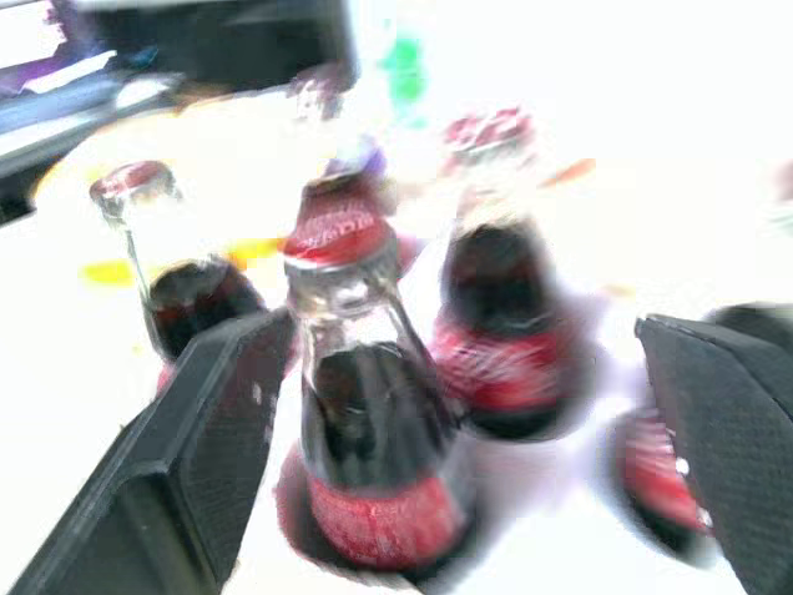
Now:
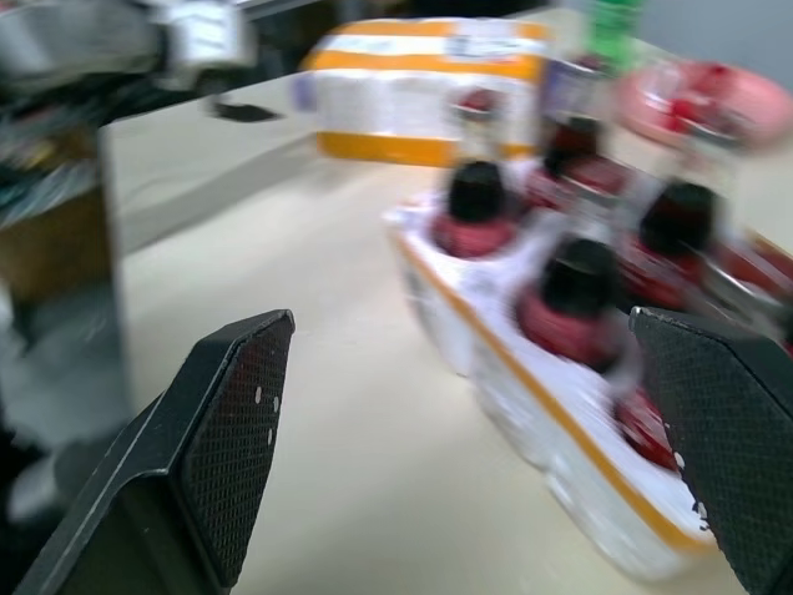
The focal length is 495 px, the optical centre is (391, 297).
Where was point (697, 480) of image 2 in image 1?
on the gripper
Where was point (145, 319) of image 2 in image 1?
out of view
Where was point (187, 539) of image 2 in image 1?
on the gripper
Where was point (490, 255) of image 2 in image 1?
hidden
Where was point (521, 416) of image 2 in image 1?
out of view
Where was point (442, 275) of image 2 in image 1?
hidden
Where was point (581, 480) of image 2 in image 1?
out of view
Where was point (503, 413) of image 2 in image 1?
out of view
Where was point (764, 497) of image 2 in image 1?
on the gripper
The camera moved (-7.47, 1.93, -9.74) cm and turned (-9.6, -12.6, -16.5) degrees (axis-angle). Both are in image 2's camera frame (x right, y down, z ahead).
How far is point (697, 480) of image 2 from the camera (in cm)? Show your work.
Match in image 1: it moves with the camera, so can't triangulate
Estimated depth ≈ 7.9 cm
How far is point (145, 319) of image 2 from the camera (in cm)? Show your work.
Match in image 1: out of view, so can't triangulate
Estimated depth ≈ 42.9 cm
